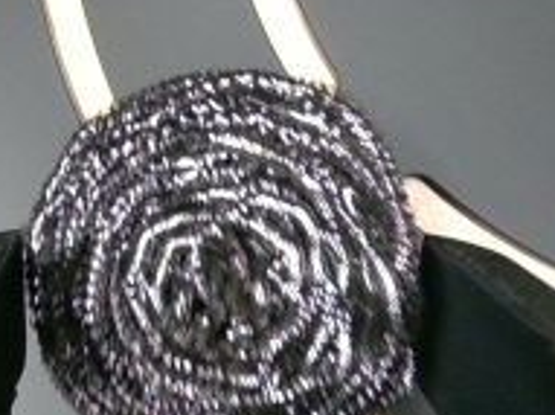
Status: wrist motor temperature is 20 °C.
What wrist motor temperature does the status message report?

The reported wrist motor temperature is 20 °C.

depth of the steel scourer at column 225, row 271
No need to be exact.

73 millimetres.

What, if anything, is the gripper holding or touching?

The gripper appears to be touching a round, shiny steel scourer between its fingers.

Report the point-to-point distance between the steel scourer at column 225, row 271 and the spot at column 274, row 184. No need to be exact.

12 millimetres.

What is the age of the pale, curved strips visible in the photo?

The age of the pale strips cannot be determined from the photo.

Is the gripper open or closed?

The gripper is not fully closed, as its dark fingers are spread apart.

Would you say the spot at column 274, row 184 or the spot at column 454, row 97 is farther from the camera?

The spot at column 454, row 97.

